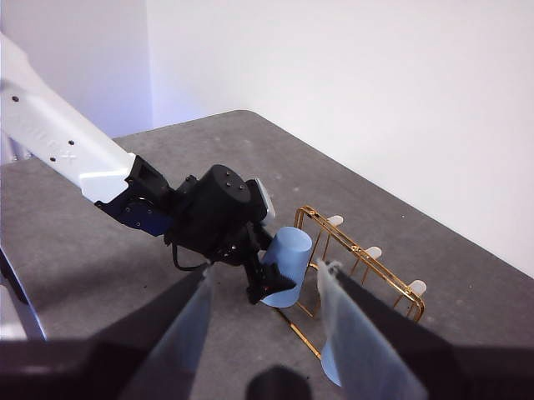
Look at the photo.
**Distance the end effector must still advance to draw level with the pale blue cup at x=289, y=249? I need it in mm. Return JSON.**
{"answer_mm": 360}

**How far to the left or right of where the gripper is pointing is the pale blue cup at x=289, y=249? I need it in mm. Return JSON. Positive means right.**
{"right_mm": 23}

